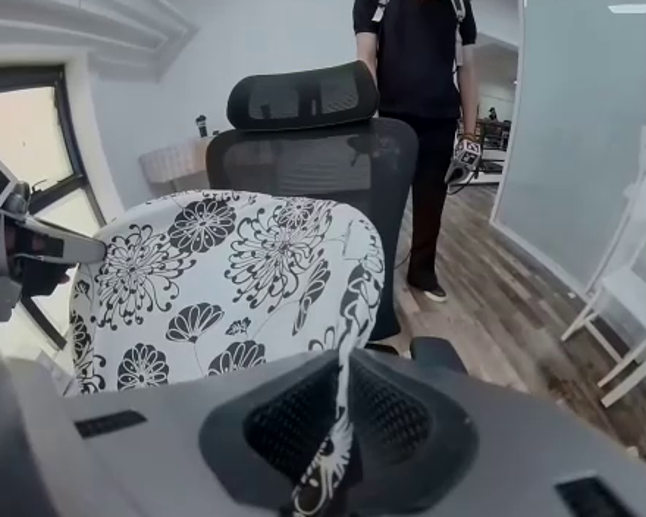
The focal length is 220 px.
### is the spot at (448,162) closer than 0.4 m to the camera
no

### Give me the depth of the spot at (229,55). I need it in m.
approx. 1.53 m

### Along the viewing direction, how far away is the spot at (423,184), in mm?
approx. 854 mm

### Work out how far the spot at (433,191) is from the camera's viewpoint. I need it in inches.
approx. 34 in

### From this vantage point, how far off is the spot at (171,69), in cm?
approx. 152 cm

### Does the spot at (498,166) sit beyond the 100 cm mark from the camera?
yes

